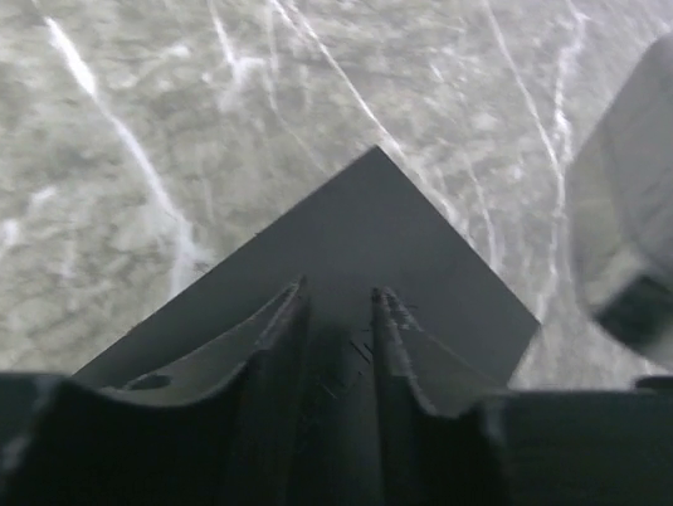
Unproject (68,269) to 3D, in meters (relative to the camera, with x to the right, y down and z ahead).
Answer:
(-0.081, 0.005, 0.152)

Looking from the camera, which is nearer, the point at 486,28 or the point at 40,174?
the point at 40,174

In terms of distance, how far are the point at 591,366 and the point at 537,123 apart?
151 millimetres

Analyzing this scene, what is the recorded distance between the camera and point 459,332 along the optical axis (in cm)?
15.7

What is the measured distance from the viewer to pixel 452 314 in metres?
0.16

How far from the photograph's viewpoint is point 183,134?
7.27 inches

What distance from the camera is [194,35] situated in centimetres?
20.2

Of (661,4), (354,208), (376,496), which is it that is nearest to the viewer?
(376,496)

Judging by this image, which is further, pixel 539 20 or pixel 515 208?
pixel 539 20

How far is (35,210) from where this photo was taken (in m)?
0.15

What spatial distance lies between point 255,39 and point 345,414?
16.6 cm

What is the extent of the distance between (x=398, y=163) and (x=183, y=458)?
7.71 inches

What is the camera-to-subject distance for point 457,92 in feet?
0.90

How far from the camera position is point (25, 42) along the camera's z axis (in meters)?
0.17

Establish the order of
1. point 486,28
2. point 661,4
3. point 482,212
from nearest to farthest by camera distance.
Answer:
point 482,212 < point 486,28 < point 661,4

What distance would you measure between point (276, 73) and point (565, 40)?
0.865 ft

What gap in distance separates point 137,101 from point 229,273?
8.8 cm

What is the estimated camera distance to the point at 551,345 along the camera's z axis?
243 millimetres

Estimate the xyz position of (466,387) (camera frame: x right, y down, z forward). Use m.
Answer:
(0.020, 0.021, 0.075)

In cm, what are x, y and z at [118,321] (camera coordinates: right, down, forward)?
(-6.7, 2.1, 15.4)

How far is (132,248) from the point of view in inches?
6.41

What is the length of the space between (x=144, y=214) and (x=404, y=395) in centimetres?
12.6

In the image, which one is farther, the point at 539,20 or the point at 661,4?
the point at 661,4
